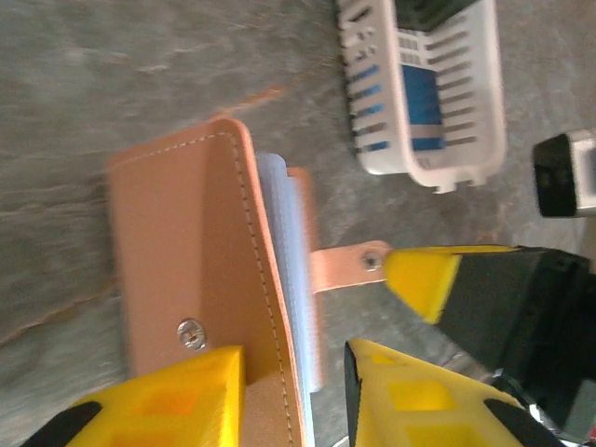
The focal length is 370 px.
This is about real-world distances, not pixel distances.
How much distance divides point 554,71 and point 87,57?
450mm

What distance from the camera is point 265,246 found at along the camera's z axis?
0.283 feet

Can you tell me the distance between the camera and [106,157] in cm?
13.6

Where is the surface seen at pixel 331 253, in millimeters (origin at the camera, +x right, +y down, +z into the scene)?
(20, 16, 196)

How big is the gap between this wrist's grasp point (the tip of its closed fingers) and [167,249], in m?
0.05

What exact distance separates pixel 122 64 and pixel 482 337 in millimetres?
188

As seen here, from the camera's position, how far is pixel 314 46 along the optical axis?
19.6cm

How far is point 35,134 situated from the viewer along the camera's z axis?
123 mm

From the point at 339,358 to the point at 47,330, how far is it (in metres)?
0.14

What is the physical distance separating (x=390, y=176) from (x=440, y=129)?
60mm

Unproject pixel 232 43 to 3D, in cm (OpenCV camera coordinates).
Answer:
(-2.8, -8.3, 16.7)

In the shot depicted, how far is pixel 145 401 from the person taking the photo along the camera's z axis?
0.07 metres

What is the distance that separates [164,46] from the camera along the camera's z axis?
0.15 metres

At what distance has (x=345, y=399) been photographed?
20.4 cm

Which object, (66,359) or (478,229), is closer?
(66,359)

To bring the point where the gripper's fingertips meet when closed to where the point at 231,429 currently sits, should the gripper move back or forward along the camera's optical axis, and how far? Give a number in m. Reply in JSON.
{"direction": "back", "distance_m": 0.021}

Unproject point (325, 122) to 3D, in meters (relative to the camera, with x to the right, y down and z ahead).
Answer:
(0.017, -0.055, 0.199)

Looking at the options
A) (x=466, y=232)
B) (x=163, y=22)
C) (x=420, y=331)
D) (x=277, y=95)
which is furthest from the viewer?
(x=466, y=232)

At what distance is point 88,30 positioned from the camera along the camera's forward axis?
0.437 ft

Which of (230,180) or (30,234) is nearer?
(230,180)

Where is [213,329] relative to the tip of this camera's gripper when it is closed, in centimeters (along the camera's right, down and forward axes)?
(-2.3, -0.6, 0.6)

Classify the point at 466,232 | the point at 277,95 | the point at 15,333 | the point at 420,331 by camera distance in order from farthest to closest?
1. the point at 466,232
2. the point at 420,331
3. the point at 277,95
4. the point at 15,333

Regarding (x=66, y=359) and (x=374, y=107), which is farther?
(x=374, y=107)

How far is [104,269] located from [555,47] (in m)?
0.48

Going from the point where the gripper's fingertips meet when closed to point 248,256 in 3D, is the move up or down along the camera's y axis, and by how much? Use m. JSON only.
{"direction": "up", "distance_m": 0.027}

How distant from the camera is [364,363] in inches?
2.99

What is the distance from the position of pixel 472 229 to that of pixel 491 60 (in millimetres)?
123
